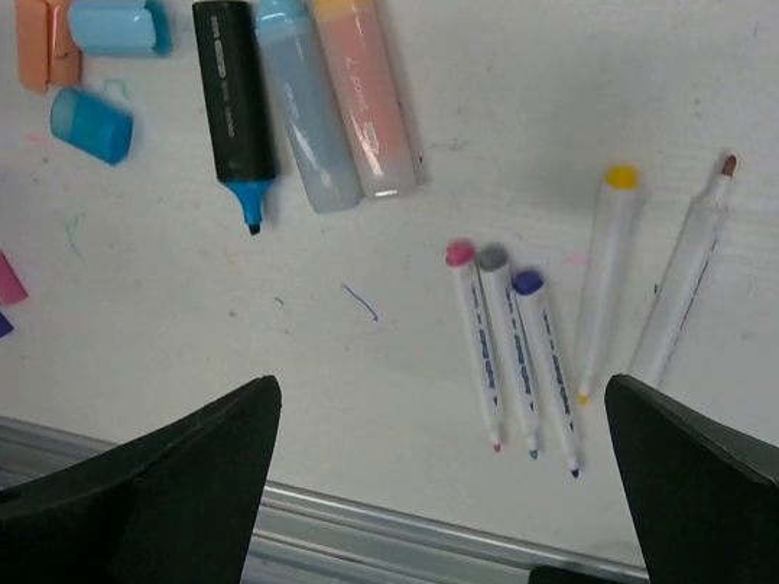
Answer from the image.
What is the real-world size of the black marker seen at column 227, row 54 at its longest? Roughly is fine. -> About 98 millimeters.
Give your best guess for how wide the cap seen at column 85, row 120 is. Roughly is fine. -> About 25 millimeters.
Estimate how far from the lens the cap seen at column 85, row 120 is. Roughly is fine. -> About 259 millimeters.
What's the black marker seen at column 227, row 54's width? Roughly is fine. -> About 25 millimeters.
